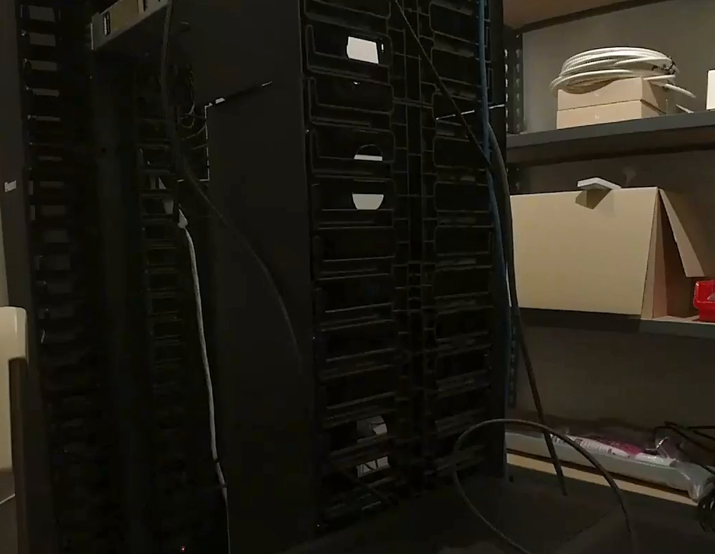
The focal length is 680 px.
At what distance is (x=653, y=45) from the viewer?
5.360 ft

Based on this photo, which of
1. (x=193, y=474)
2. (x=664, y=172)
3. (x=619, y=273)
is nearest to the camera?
(x=193, y=474)

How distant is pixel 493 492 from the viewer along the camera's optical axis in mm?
690

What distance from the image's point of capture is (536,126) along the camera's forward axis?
70.43 inches

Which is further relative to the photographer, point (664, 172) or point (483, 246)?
point (664, 172)

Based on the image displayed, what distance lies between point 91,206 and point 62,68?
233 mm

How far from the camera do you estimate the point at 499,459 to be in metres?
0.815

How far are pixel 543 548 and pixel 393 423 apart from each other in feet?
0.627

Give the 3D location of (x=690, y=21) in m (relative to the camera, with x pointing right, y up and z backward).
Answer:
(0.741, 0.571, -1.582)

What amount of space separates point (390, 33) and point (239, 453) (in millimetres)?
422

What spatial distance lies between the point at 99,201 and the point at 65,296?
172 mm

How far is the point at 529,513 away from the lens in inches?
24.94

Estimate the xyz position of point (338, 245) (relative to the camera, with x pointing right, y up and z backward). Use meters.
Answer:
(-0.014, 0.031, -0.621)

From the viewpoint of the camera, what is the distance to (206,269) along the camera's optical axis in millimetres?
1319

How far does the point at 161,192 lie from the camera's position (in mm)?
1222

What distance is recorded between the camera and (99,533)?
43.97 inches

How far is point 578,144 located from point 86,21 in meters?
0.976

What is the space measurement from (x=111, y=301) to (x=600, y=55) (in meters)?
1.050

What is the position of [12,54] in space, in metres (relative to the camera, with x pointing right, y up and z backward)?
(-0.548, 0.377, -1.057)

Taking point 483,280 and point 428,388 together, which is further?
point 483,280

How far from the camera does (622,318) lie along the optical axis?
137.0 centimetres

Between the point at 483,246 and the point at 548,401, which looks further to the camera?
the point at 548,401

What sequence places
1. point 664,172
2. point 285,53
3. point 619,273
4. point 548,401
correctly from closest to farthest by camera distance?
point 285,53 → point 619,273 → point 664,172 → point 548,401
